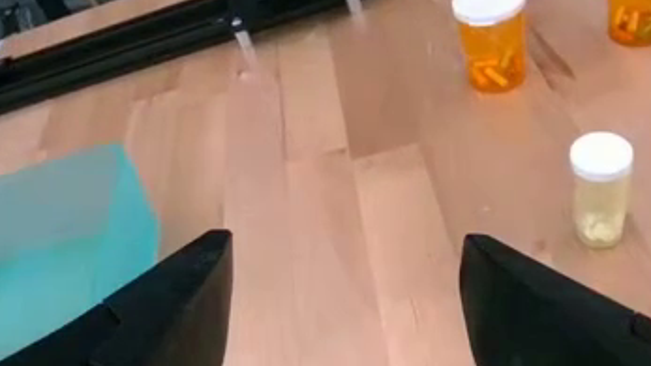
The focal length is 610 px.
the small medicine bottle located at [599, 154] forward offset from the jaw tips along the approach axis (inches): 6.7
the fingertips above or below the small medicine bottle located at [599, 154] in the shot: below
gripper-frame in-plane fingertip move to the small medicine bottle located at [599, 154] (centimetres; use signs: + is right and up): [+13.1, -3.9]
